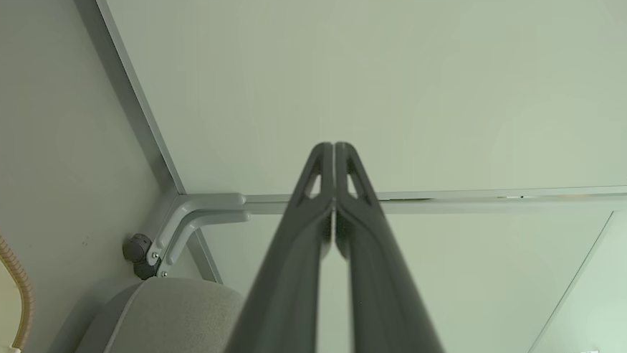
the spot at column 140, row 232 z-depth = 35.0 in
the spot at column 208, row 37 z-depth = 26.0 in
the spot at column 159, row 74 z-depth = 28.4 in
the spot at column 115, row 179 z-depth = 31.1 in
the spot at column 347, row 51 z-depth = 26.0 in
